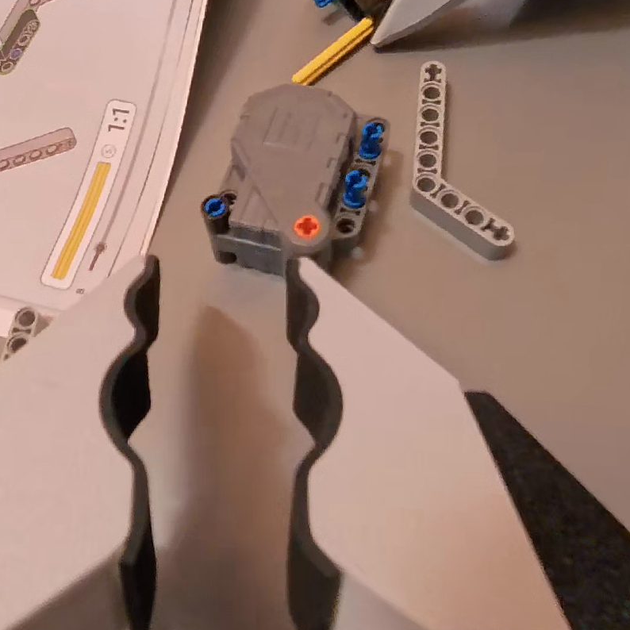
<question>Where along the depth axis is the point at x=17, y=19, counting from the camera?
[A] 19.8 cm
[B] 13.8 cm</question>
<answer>A</answer>
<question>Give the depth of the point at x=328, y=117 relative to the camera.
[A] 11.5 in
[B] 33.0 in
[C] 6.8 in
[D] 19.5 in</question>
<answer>C</answer>
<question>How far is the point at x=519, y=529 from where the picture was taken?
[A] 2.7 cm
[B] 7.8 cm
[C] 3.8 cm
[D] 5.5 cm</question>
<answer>B</answer>
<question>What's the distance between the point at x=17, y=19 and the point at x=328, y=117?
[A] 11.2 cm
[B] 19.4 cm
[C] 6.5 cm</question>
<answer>A</answer>
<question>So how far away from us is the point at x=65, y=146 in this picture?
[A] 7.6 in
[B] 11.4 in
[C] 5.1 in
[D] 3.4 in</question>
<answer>A</answer>
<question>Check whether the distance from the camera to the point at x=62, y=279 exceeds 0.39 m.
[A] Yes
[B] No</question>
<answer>B</answer>
